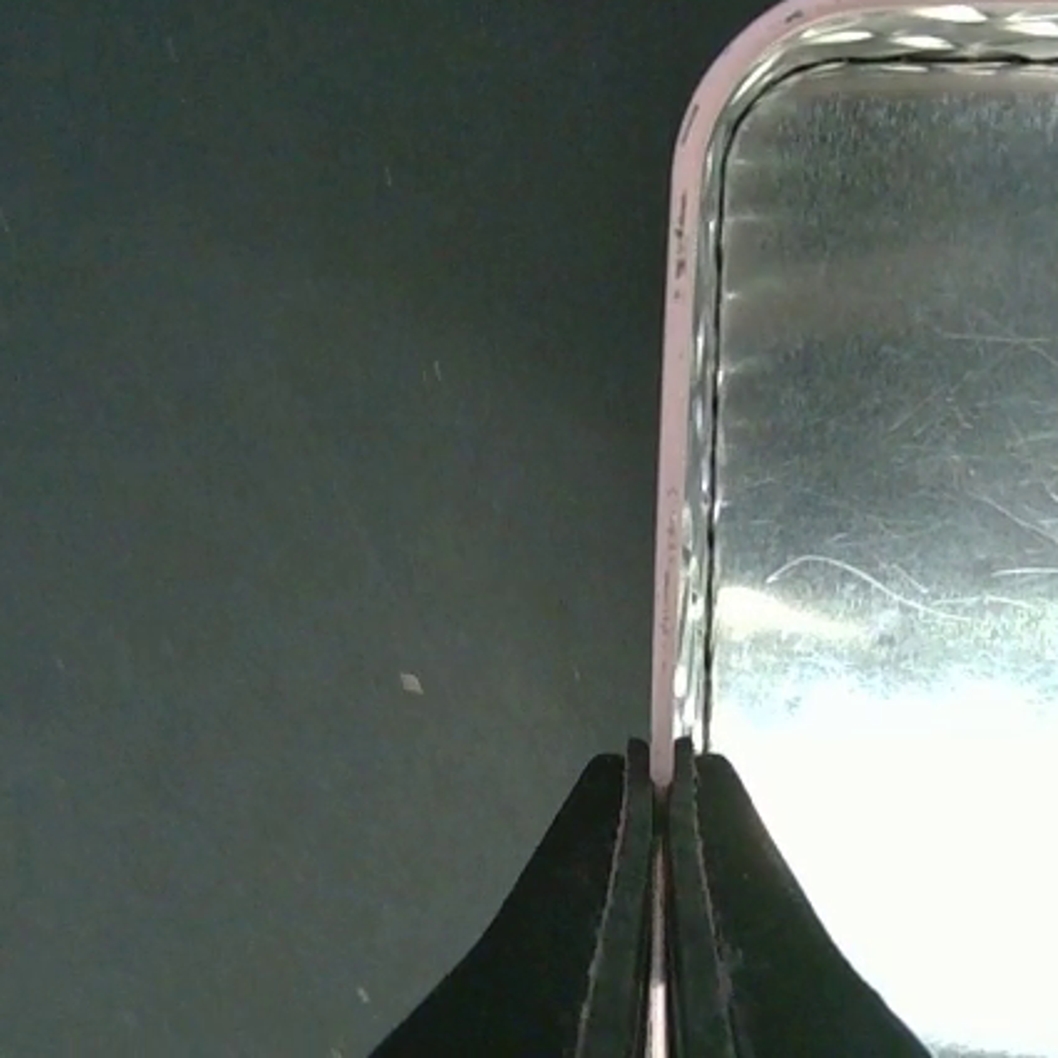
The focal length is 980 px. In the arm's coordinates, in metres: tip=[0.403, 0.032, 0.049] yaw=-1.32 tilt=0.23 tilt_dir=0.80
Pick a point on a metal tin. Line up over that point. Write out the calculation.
Metal tin: at (1054, 496)
Where the gripper would land: (693, 664)
Offset right in the picture ≈ 0.044 m
Offset up in the picture ≈ 0.023 m
Picture right, in the arm's axes = (cos(yaw), sin(yaw)) = (cos(-1.32), sin(-1.32)) = (0.248, -0.969)
Picture up, in the arm's axes = (-sin(yaw), cos(yaw)) = (0.969, 0.248)
Move = offset right × picture right + offset up × picture up = 0.044 × (0.248, -0.969) + 0.023 × (0.969, 0.248) = (0.033, -0.037) m
New position = tip + move = (0.403, 0.032) + (0.033, -0.037) = (0.436, -0.005) m
Distance to move = √(0.033² + (-0.037)²) = 0.050 m
Lined up before moving (within 0.02 m)? 0.050 ≥ 0.02, so no
